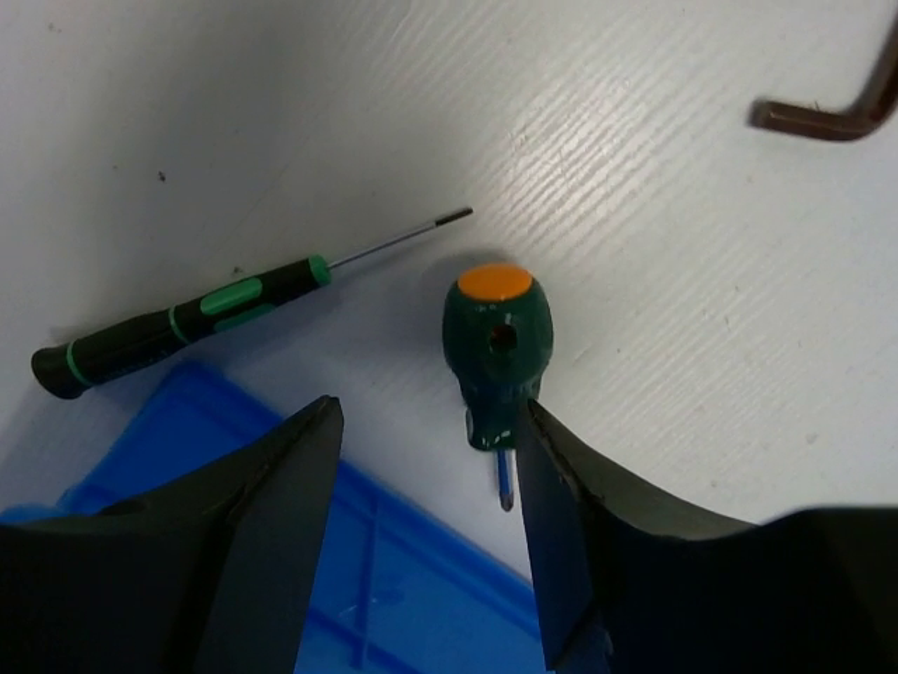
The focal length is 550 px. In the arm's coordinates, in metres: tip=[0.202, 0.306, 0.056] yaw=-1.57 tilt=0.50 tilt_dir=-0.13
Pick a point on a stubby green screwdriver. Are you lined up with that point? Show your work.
Stubby green screwdriver: pixel (500, 341)
Going straight down, the gripper lands at: (422, 344)
Error right in the image ≈ 0.022 m
Error up in the image ≈ 0.013 m
Image right, in the arm's axes = (cos(yaw), sin(yaw)) = (cos(-1.57), sin(-1.57)) = (0.001, -1.000)
Image up, in the arm's axes = (-sin(yaw), cos(yaw)) = (1.000, 0.001)
Move = error right × image right + error up × image up = 0.022 × (0.001, -1.000) + 0.013 × (1.000, 0.001) = (0.013, -0.022) m
New position = tip + move = (0.202, 0.306) + (0.013, -0.022) = (0.215, 0.284) m
Length of the move = √(0.013² + (-0.022)²) = 0.026 m
Lined up (within 0.02 m)? 0.026 ≥ 0.02, so no
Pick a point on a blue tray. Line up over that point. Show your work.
Blue tray: pixel (350, 562)
Going straight down, the gripper lands at: (422, 344)
Error right in the image ≈ -0.024 m
Error up in the image ≈ -0.053 m
Image right, in the arm's axes = (cos(yaw), sin(yaw)) = (cos(-1.57), sin(-1.57)) = (0.001, -1.000)
Image up, in the arm's axes = (-sin(yaw), cos(yaw)) = (1.000, 0.001)
Move = error right × image right + error up × image up = -0.024 × (0.001, -1.000) + (-0.053) × (1.000, 0.001) = (-0.053, 0.024) m
New position = tip + move = (0.202, 0.306) + (-0.053, 0.024) = (0.149, 0.330) m
Length of the move = √((-0.053)² + 0.024²) = 0.058 m
Lined up to begin with (within 0.02 m)? 0.058 ≥ 0.02, so no
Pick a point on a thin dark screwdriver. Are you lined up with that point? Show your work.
Thin dark screwdriver: pixel (190, 319)
Going straight down, the gripper lands at: (422, 344)
Error right in the image ≈ -0.073 m
Error up in the image ≈ 0.014 m
Image right, in the arm's axes = (cos(yaw), sin(yaw)) = (cos(-1.57), sin(-1.57)) = (0.001, -1.000)
Image up, in the arm's axes = (-sin(yaw), cos(yaw)) = (1.000, 0.001)
Move = error right × image right + error up × image up = -0.073 × (0.001, -1.000) + 0.014 × (1.000, 0.001) = (0.014, 0.073) m
New position = tip + move = (0.202, 0.306) + (0.014, 0.073) = (0.216, 0.379) m
Length of the move = √(0.014² + 0.073²) = 0.074 m
Lined up (within 0.02 m)? 0.074 ≥ 0.02, so no
